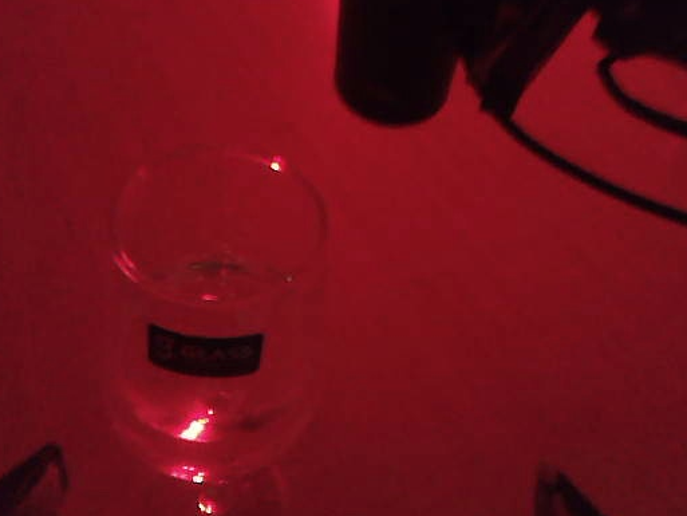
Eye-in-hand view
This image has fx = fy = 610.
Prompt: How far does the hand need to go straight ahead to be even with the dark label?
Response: 5.6cm

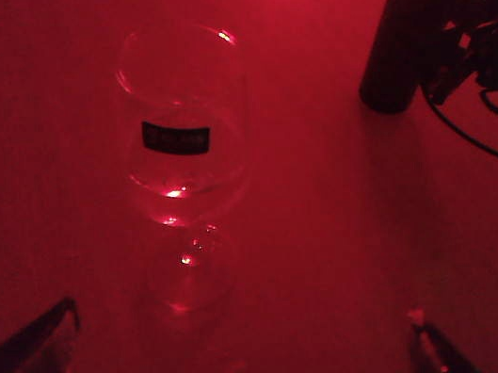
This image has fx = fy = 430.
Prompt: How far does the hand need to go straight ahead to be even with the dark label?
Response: 9.9cm

